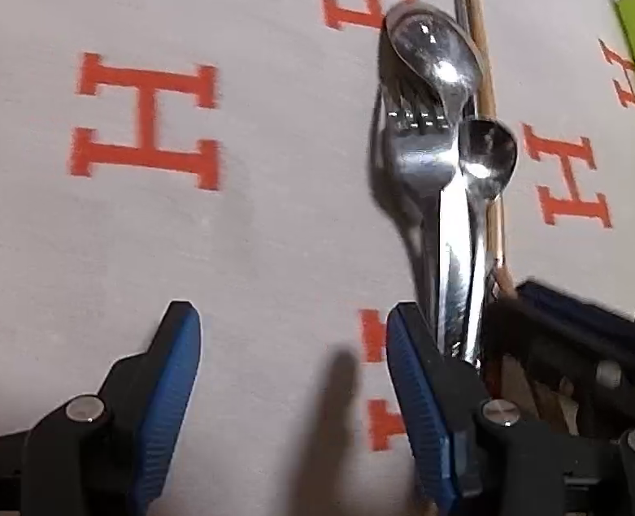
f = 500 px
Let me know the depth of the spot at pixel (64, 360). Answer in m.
approx. 0.124 m
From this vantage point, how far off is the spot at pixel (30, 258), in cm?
approx. 12.6 cm
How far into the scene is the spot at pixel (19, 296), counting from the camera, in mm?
approx. 123 mm
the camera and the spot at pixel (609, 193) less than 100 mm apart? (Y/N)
N
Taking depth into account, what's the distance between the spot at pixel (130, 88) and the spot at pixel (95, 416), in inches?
approx. 4.4 in
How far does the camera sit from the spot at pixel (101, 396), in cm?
approx. 8.5 cm
